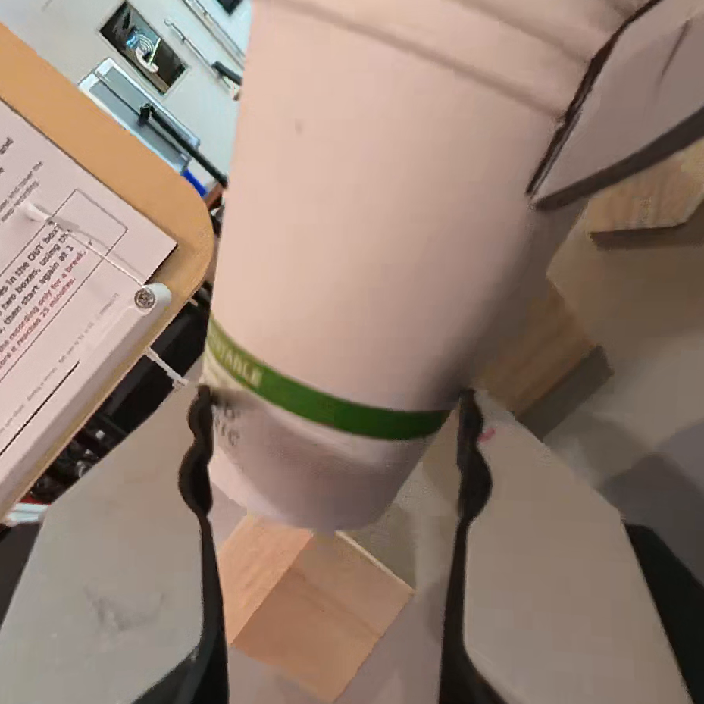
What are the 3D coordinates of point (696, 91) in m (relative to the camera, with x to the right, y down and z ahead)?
(0.049, -0.035, 0.096)

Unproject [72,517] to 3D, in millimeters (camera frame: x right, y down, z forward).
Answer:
(-42, 26, 87)

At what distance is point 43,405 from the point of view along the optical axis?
14.15 inches

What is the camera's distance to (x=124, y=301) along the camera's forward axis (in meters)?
0.377

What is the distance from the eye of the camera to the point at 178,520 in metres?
0.088

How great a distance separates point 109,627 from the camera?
69 millimetres

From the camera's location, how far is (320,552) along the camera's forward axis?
0.197 m

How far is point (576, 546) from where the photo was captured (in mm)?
85

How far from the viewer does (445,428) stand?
27.2 cm

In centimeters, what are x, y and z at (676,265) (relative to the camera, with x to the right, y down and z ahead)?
(12.2, -2.8, 24.5)

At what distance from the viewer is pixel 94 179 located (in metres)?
0.392

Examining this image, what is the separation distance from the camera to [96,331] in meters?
0.371
